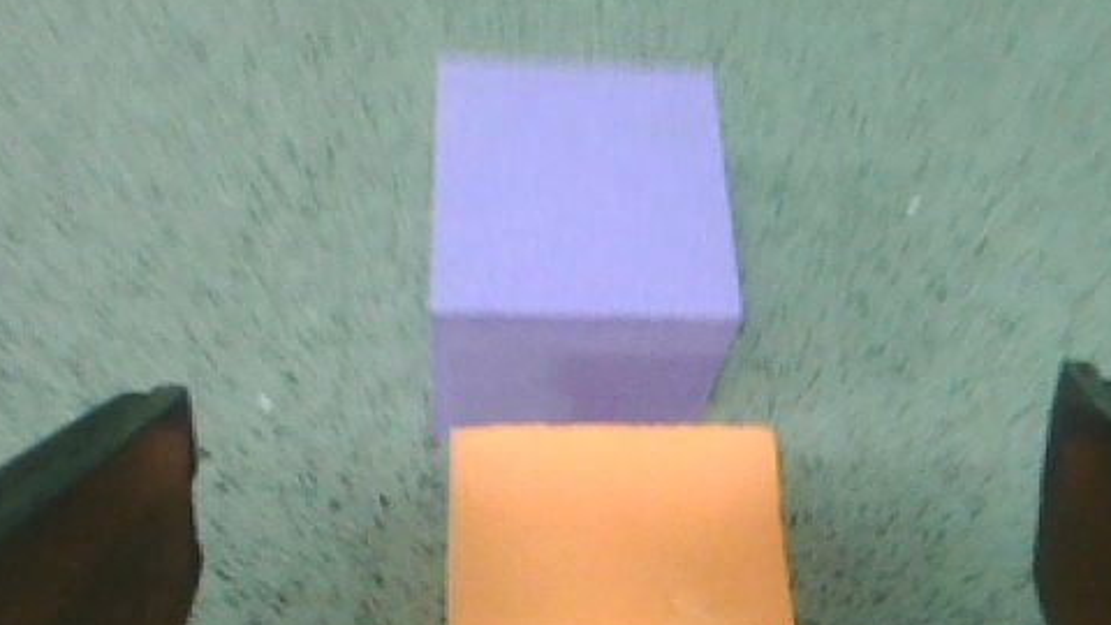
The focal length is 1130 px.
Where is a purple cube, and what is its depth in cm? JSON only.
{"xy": [579, 237], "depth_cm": 22.1}
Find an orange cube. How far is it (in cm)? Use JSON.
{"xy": [626, 607], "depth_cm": 18.4}
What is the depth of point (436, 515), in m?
0.248
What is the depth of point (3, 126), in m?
0.290
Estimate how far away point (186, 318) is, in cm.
26.6
